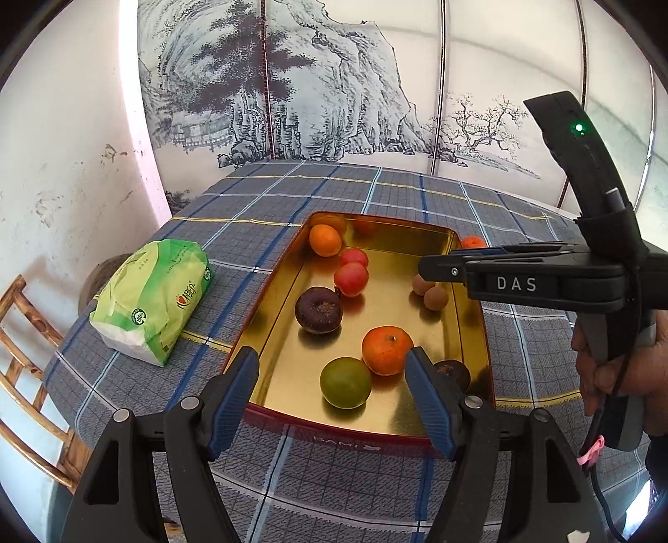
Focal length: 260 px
Width-wise, the dark fruit located at (318, 312) comes in at 0.04 m.
In camera coordinates, the green packet located at (147, 302) has a depth of 0.19 m.
From where the picture was taken, the whole gold tray located at (293, 357) is about 0.21 m away.
The distance of the whole gold tray located at (293, 357) from the green packet located at (147, 302) is about 0.15 m.
